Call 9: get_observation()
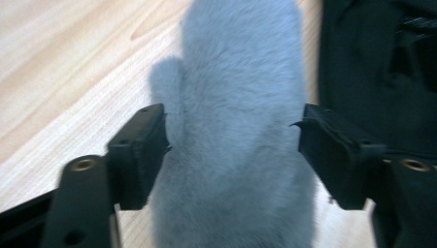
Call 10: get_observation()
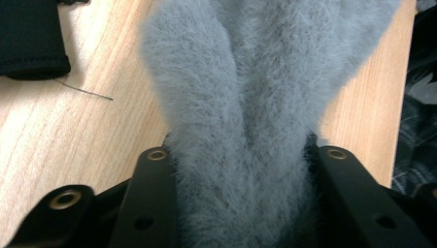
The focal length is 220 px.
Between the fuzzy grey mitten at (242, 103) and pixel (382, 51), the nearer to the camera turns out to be the fuzzy grey mitten at (242, 103).
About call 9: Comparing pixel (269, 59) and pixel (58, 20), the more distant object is pixel (58, 20).
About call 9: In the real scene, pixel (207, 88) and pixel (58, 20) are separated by 5 inches, point to point.
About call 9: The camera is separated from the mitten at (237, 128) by 5 inches.
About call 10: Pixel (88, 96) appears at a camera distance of 4 inches.
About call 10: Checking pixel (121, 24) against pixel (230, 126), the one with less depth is pixel (230, 126).
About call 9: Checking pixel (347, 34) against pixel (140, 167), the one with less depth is pixel (140, 167).
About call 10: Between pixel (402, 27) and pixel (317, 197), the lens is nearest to pixel (317, 197).
